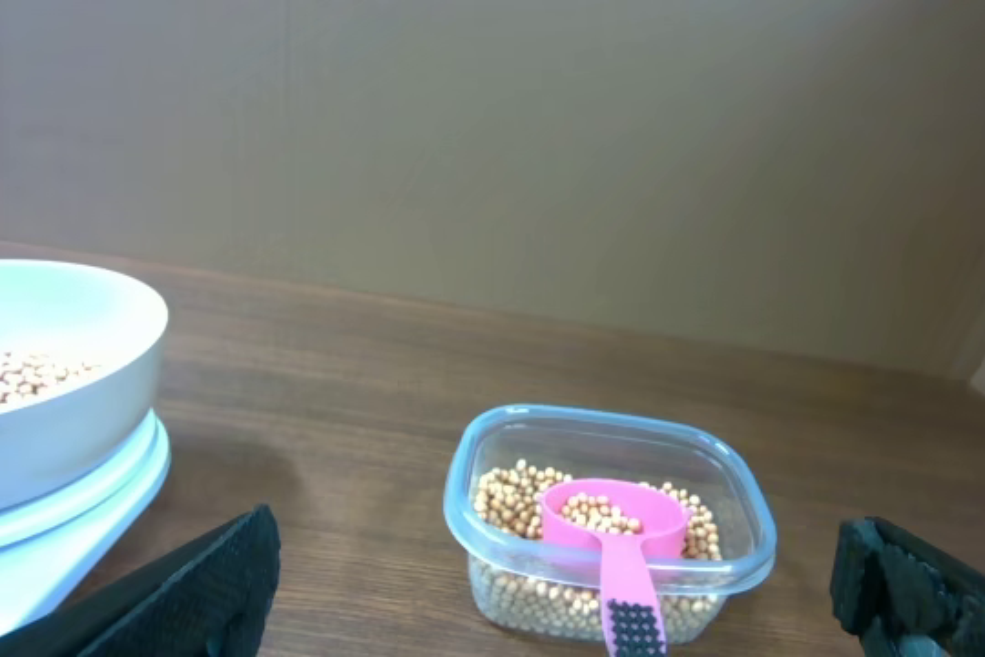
left or right from the gripper to the white bowl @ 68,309	Left
required lateral move for the white scale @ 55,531	Left
tip-to-scoop @ 632,612 offset	Right: 1 in, down: 4 in, forward: 3 in
the white scale along-axis offset from the gripper tips	5 in
